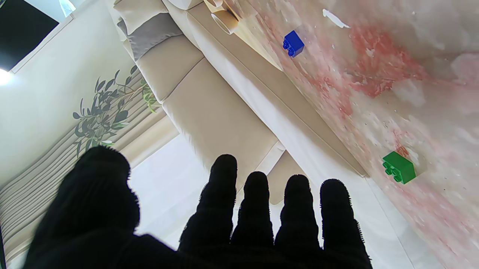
Looking at the green brick @ (398, 166) and the blue brick @ (293, 43), the one further back is the blue brick.
The distance from the blue brick @ (293, 43) to the green brick @ (398, 166) is 0.24 m.
From the image, the width of the green brick @ (398, 166) is estimated at 0.03 m.
